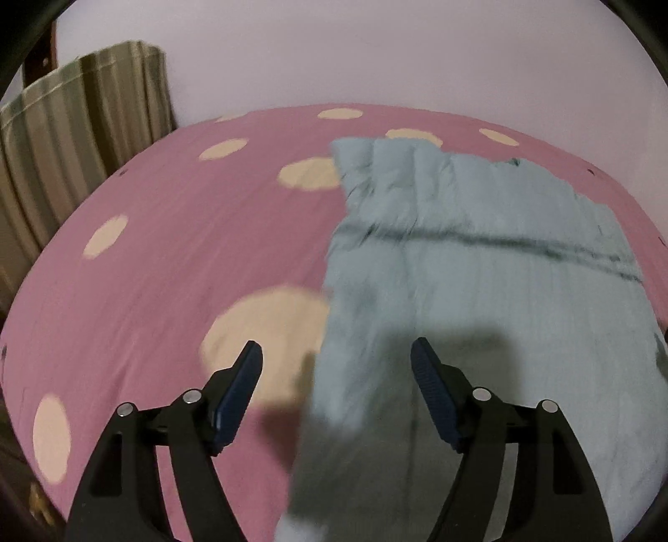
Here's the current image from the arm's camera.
Query: Quick one: pixel (121, 332) nearer the lens than pixel (319, 142)? (Y/N)
Result: Y
Query: How far does the camera sit from pixel (375, 128) (cm)?
Result: approx. 46.1 centimeters
Query: Compute the depth of pixel (336, 184) in camera coordinates. Give it in cm.
Result: approx. 32.0 centimeters
Query: Taking depth into account, what's the distance between pixel (375, 128) and pixel (121, 332) (cm)?
Result: approx. 54.2 centimeters
